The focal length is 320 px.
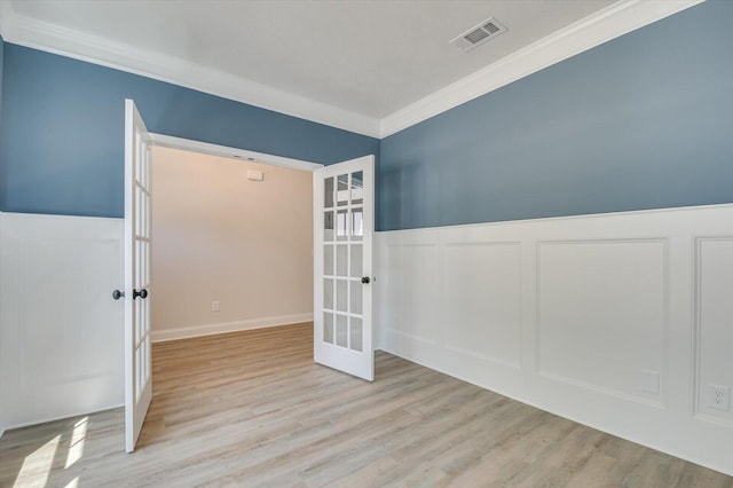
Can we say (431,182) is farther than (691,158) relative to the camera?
Yes

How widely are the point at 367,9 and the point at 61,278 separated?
113 inches

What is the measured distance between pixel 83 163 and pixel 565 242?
11.9 ft

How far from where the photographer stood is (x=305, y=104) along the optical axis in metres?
3.38

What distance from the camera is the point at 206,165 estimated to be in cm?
467

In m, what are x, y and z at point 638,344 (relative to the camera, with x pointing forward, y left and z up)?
(2.00, -1.71, -0.63)

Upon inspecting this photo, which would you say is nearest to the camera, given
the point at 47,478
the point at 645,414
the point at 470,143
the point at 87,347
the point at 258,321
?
the point at 47,478

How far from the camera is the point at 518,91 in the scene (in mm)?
2664

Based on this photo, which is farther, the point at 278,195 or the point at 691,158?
the point at 278,195

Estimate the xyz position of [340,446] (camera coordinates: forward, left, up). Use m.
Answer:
(1.95, 0.16, -1.24)

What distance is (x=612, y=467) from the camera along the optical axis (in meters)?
1.75

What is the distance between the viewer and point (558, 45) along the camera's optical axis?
239 cm

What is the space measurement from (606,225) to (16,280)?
4010mm

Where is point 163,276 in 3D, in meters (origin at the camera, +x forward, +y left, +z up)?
(4.34, 2.77, -0.44)

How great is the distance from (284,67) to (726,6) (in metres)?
2.91

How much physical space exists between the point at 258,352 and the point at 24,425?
193 centimetres

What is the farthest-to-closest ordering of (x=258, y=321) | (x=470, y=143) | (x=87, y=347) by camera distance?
(x=258, y=321) → (x=470, y=143) → (x=87, y=347)

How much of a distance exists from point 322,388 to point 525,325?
5.82 ft

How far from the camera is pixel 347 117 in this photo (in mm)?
3693

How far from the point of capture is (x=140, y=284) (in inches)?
83.7

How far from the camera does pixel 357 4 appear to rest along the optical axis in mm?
2070

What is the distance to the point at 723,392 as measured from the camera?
1.72m

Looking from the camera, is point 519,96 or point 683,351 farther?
point 519,96
